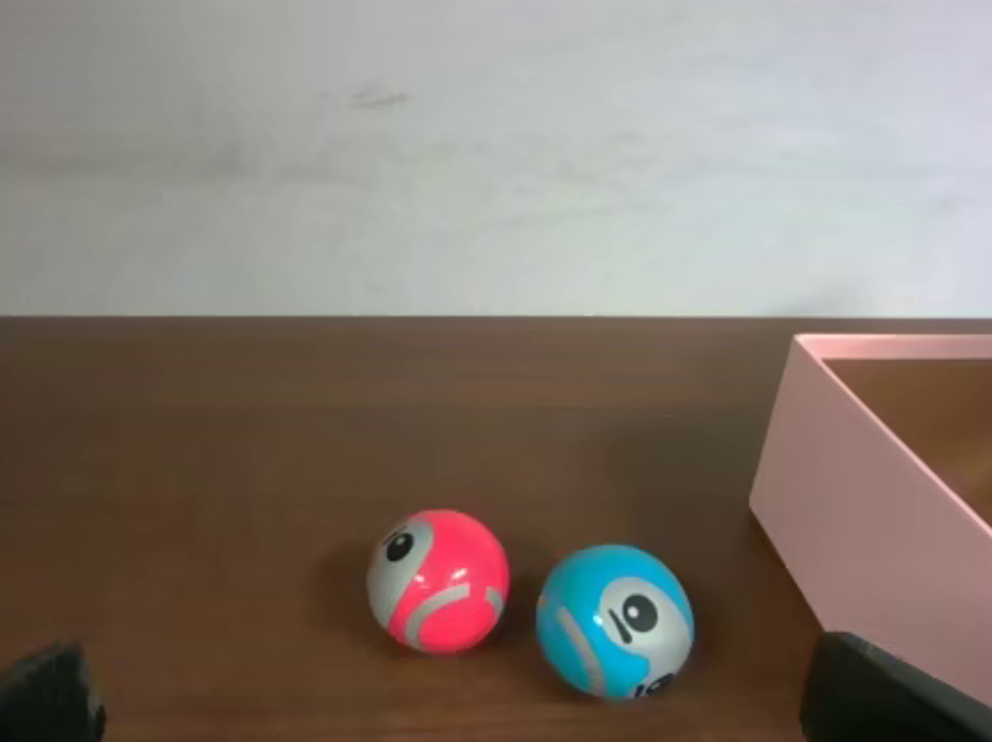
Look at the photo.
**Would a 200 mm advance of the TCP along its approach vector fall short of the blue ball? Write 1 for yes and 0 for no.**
0

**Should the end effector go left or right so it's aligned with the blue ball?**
Right

